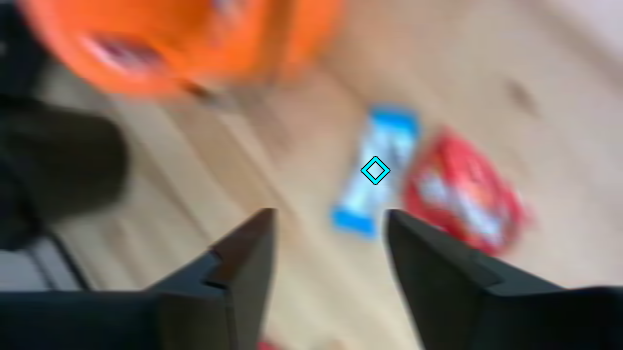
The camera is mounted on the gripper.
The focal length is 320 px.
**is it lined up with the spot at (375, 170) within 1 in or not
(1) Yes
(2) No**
2

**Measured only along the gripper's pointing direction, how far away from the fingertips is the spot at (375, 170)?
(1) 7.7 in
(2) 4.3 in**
2

